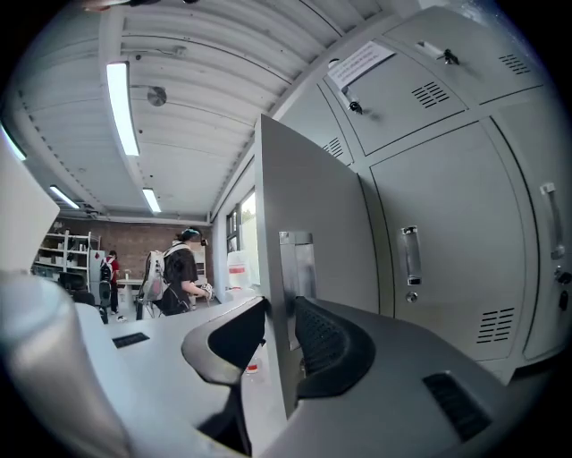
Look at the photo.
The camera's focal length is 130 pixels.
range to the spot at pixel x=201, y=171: 211.1 cm.
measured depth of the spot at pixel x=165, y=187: 221.2 cm.
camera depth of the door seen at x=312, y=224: 13.6 cm.
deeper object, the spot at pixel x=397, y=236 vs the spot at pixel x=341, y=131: The spot at pixel x=341, y=131.
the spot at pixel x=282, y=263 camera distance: 11.2 cm.
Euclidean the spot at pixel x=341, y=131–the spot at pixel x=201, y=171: 256.4 cm.
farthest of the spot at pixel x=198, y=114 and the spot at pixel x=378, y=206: The spot at pixel x=198, y=114.
